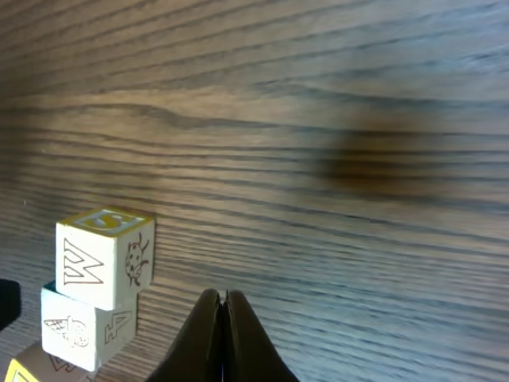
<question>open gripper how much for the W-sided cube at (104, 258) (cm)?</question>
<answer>Approximately 3.9 cm.</answer>
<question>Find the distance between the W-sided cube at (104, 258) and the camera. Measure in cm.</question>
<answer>It's roughly 13.9 cm from the lens.</answer>
